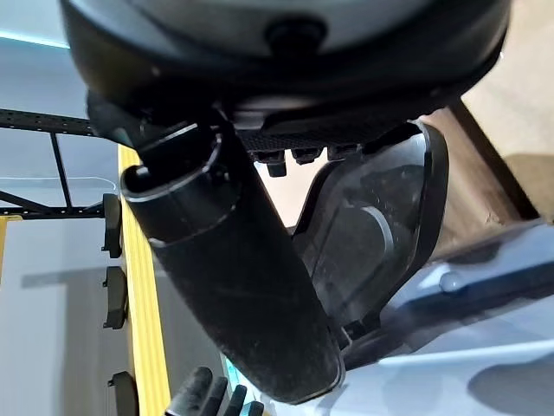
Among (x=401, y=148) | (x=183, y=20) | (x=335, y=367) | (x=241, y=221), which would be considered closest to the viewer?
(x=183, y=20)

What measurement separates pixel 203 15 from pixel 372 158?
0.17 m

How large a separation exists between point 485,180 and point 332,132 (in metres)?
0.17

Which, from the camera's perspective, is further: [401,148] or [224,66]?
[401,148]

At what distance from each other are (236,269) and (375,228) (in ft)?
0.49

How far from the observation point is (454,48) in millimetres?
47

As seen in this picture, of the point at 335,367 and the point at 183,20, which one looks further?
the point at 335,367

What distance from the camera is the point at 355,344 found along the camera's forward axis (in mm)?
209

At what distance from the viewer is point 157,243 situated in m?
0.06

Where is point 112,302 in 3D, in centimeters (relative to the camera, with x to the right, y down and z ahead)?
(-39.9, 21.4, 63.1)

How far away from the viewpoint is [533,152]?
156mm

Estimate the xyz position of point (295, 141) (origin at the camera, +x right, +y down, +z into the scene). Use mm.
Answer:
(5, -21, 75)

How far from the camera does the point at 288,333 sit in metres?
0.07

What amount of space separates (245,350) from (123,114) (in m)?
0.07

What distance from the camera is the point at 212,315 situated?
6.9cm

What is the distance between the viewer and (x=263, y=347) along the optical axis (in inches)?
2.97

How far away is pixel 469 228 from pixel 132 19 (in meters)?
0.21

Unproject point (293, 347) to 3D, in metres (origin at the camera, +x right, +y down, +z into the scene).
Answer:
(0.005, 0.040, 0.078)

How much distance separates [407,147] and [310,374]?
0.14 m

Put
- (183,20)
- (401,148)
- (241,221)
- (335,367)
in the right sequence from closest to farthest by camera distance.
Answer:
(183,20) → (241,221) → (335,367) → (401,148)

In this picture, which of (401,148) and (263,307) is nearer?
(263,307)

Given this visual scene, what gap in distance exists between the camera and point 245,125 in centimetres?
6.3

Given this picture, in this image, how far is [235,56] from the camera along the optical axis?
0.05 metres
